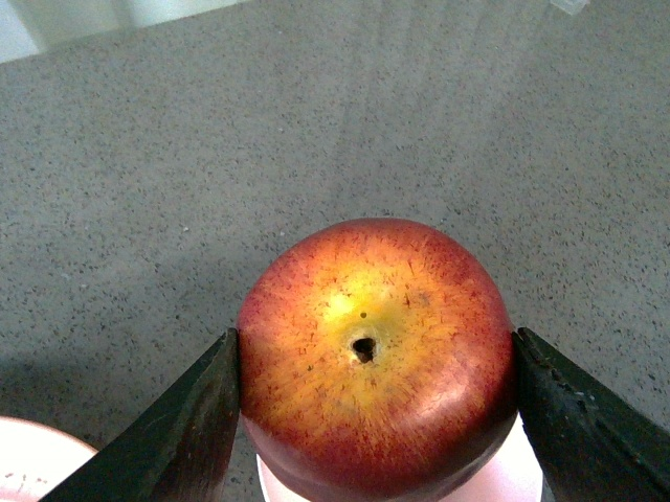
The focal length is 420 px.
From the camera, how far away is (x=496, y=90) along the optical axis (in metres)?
0.36

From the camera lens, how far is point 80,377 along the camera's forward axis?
0.21 meters

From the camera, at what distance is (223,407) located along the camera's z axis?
0.07m

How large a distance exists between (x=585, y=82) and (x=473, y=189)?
0.625 ft

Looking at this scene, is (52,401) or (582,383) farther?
(52,401)

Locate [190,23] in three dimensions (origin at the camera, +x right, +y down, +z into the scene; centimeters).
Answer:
(-12.9, -20.8, 36.9)

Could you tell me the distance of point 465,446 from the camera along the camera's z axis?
0.08m

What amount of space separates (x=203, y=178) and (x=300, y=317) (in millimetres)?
211

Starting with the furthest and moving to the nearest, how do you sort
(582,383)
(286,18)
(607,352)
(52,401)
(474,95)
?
(286,18) > (474,95) > (607,352) > (52,401) > (582,383)

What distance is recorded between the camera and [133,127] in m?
0.30

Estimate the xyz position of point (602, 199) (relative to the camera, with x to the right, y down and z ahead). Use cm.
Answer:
(19.5, -4.2, 30.1)

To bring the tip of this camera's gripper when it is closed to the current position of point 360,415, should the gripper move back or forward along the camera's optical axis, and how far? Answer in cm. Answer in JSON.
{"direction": "back", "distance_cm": 1.9}

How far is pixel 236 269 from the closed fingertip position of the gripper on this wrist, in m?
0.16

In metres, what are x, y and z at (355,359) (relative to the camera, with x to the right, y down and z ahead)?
(0.004, 0.021, 0.087)

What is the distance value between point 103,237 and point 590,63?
0.44 m

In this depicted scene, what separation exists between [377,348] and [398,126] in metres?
0.26

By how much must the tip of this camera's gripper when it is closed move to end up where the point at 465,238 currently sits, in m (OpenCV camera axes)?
(0.076, -0.033, 0.169)

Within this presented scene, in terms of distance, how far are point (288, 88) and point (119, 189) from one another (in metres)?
0.15

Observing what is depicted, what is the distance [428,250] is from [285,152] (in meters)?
0.22

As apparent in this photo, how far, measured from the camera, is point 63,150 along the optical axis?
0.28m

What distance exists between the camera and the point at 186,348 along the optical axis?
219 mm

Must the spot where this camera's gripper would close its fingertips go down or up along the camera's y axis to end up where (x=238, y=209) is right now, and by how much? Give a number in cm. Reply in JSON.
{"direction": "up", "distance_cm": 5.2}

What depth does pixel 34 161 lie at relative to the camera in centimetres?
27.2

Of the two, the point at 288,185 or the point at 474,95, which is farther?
the point at 474,95

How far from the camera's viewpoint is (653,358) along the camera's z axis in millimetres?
241

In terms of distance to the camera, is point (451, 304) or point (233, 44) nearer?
point (451, 304)

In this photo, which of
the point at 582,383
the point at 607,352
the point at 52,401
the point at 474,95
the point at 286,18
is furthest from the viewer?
the point at 286,18
